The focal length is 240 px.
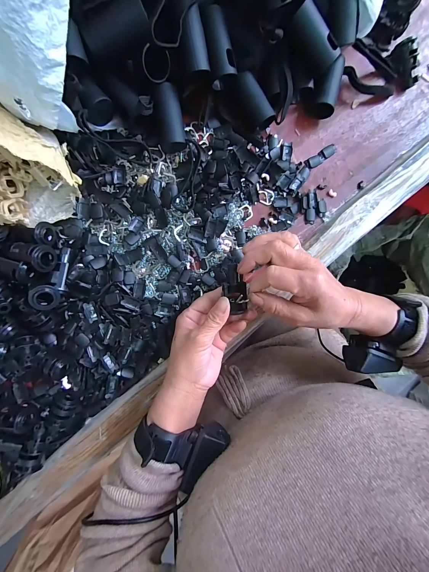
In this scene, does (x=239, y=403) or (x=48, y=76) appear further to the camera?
(x=239, y=403)

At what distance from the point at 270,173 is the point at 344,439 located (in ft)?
0.95

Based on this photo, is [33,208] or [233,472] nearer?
[233,472]

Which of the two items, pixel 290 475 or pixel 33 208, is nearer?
pixel 290 475

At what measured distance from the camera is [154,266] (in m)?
0.30

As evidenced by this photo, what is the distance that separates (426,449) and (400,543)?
0.204 ft

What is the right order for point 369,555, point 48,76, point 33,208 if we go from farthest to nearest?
point 33,208, point 48,76, point 369,555

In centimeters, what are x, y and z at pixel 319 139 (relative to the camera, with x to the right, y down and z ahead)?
(14.0, -19.5, 32.7)

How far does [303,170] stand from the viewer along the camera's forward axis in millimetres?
325

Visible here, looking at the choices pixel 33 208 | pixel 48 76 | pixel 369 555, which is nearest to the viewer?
pixel 369 555

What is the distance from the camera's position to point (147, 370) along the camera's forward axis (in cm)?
31.5

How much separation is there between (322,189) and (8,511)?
1.836 feet

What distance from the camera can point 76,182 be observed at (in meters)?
0.25

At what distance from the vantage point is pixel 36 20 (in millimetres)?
158

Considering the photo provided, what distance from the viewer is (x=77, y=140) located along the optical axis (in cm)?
26.9

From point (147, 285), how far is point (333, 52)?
1.087 ft

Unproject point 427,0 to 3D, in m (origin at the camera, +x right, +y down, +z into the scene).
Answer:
(0.287, -0.385, 0.330)

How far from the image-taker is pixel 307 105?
314mm

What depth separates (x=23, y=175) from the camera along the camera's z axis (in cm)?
25.0

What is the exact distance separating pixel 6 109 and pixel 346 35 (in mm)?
361

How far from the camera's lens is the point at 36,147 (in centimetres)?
22.7

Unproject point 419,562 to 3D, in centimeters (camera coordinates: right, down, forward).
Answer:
(11.2, 15.1, 13.4)

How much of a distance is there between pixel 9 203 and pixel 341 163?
0.40 metres
